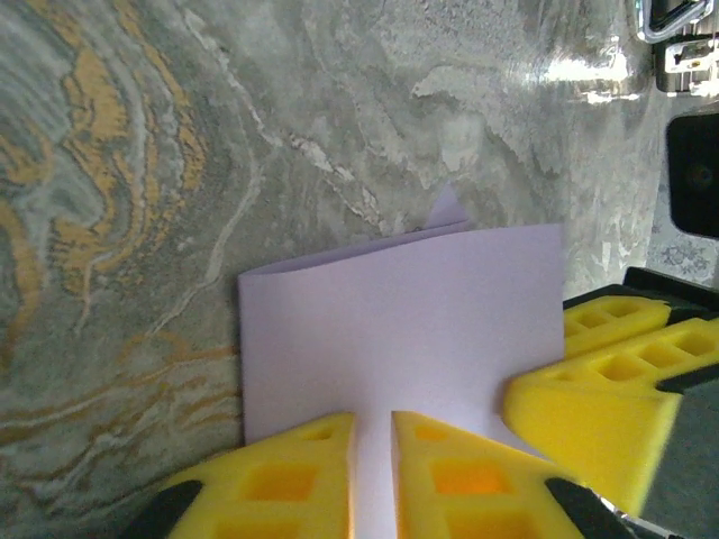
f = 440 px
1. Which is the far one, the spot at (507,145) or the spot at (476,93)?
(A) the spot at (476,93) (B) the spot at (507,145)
(B) the spot at (507,145)
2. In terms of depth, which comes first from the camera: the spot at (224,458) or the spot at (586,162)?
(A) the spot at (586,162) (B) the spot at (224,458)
(B) the spot at (224,458)
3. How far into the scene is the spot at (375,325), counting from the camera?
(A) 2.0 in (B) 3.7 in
(B) 3.7 in
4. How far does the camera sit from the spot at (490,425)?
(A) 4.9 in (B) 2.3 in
(A) 4.9 in
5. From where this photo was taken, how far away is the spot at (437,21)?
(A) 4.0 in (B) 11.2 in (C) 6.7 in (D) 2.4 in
(A) 4.0 in
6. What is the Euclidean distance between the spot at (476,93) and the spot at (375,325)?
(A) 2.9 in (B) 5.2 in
(A) 2.9 in
